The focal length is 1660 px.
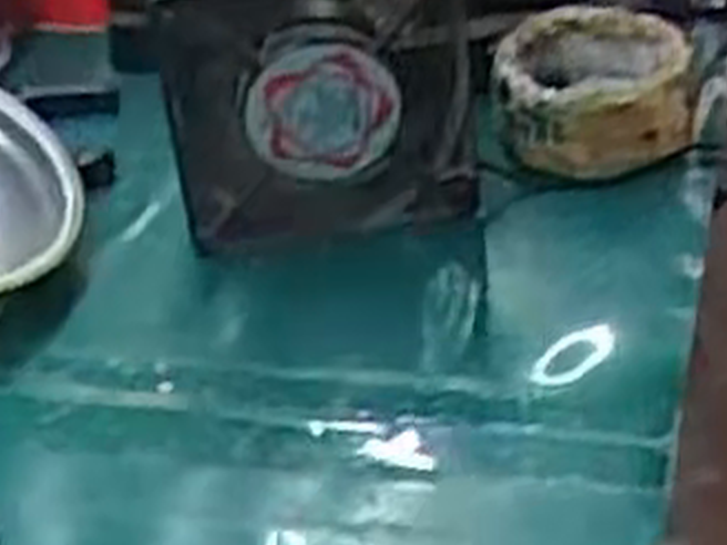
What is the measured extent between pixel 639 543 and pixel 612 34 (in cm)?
29.6

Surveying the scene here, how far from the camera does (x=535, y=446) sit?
584 mm

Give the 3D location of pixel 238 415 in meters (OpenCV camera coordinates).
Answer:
(-0.045, 0.052, 0.606)

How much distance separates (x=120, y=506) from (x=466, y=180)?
0.706ft

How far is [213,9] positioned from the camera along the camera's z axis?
63.3cm

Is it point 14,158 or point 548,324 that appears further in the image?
point 14,158

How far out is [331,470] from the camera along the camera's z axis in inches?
22.75

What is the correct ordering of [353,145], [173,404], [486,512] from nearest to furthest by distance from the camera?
[486,512] → [173,404] → [353,145]

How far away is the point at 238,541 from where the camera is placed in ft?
1.820

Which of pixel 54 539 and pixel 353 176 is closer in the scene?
pixel 54 539

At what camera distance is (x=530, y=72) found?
745 mm

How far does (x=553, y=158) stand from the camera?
71.2 centimetres

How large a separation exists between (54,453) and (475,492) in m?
0.150

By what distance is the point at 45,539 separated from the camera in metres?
0.561

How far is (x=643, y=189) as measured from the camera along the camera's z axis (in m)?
0.710

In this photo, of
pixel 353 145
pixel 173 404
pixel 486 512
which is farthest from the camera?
pixel 353 145

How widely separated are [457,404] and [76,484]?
0.137m

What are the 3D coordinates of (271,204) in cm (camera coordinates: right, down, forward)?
(-3.7, -2.8, 68.3)

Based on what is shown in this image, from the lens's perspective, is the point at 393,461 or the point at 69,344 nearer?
the point at 393,461

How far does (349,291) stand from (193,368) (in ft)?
0.242

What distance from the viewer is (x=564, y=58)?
761mm

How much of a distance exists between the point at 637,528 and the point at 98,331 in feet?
0.742

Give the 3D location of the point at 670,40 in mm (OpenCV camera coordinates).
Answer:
(135, -102, 725)
